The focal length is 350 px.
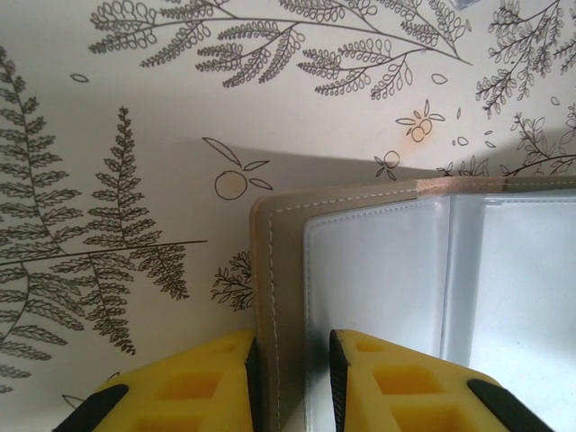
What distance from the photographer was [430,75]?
11.1 centimetres

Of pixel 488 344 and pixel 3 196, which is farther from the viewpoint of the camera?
pixel 488 344

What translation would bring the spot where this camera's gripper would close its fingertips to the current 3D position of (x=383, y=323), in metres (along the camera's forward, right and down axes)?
(0.014, 0.027, -0.001)

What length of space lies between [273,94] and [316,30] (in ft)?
0.070

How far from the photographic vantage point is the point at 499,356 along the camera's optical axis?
0.418 feet

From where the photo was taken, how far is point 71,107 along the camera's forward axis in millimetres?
76

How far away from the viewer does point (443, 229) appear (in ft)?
0.384

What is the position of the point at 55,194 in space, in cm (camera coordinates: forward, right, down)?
(7.8, -5.3, -0.5)

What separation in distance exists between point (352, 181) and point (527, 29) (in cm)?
8.8

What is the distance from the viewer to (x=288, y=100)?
94mm

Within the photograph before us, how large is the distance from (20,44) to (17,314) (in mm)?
58

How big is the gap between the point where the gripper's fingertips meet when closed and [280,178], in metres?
0.045

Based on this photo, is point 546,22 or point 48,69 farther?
point 546,22

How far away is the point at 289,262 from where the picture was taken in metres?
0.085

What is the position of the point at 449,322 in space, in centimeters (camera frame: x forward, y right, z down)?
(12.4, 5.6, 3.8)

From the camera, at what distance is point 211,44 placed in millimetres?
84

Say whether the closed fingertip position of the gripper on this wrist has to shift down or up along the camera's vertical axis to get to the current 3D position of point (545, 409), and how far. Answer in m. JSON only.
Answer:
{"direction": "down", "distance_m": 0.040}

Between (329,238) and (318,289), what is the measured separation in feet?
0.045

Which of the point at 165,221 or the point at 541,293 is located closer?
the point at 165,221

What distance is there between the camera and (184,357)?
73 mm

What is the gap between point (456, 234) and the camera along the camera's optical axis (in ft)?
0.388

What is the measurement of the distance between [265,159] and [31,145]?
5.3cm

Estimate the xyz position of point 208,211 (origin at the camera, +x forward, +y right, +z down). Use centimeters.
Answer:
(9.2, -2.2, -0.1)

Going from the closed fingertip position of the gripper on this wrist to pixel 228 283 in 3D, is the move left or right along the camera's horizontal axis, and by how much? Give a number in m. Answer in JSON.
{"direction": "left", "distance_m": 0.019}

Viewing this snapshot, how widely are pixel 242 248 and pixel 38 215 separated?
48mm
